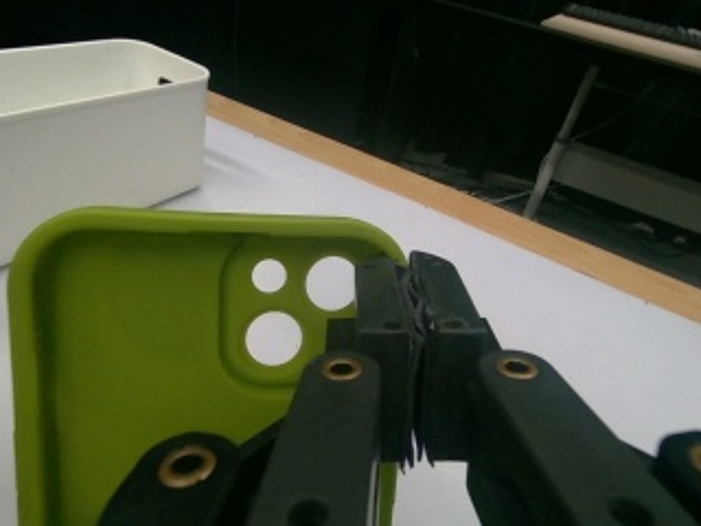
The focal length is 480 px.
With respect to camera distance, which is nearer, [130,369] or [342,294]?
[130,369]

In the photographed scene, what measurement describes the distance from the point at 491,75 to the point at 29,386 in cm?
208.0

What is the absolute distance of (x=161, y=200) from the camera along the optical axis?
367 millimetres

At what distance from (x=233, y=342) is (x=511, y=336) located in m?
0.260

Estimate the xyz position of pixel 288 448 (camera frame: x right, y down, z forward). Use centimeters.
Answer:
(-0.7, 2.1, 5.4)

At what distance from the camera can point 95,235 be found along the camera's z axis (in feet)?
0.279

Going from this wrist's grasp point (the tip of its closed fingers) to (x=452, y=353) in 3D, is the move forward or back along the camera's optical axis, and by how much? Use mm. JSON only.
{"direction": "back", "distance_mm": 38}

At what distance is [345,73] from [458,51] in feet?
2.104

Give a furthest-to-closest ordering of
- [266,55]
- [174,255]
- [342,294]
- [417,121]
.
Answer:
[417,121], [266,55], [342,294], [174,255]

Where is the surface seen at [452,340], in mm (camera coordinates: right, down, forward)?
(16, 12, 73)

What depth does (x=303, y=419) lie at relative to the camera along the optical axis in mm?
58

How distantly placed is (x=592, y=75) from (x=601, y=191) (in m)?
0.393

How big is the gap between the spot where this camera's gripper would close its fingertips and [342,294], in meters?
0.212

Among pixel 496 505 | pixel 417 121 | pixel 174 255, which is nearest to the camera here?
pixel 496 505

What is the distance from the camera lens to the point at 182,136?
352mm

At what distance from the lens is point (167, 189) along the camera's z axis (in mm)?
366

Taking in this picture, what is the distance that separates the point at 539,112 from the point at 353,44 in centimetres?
88.7

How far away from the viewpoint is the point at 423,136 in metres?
2.171

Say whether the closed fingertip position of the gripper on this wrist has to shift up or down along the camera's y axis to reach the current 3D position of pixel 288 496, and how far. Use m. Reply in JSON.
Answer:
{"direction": "down", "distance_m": 0.017}

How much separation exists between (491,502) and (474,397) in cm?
1.5

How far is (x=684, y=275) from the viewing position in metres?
1.699

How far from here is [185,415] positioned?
0.094 meters

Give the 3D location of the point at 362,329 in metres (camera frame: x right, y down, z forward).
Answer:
(0.002, 0.010, 0.073)

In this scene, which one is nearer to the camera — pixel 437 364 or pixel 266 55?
pixel 437 364

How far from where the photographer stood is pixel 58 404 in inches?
3.52

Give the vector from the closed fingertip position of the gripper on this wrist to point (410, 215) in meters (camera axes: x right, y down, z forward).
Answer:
(0.042, -0.048, 0.309)

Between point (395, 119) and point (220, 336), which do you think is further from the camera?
point (395, 119)
